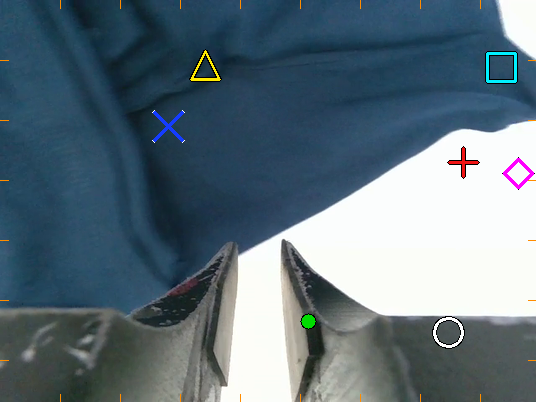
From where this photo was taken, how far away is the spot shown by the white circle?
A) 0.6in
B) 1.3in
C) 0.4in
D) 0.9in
B
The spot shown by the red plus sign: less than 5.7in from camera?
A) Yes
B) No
B
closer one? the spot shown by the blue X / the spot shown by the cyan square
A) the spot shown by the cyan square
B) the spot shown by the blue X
B
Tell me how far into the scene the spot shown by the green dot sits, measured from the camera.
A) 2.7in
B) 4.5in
A
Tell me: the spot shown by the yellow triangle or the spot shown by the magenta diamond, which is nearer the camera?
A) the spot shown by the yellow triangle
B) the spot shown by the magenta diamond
A
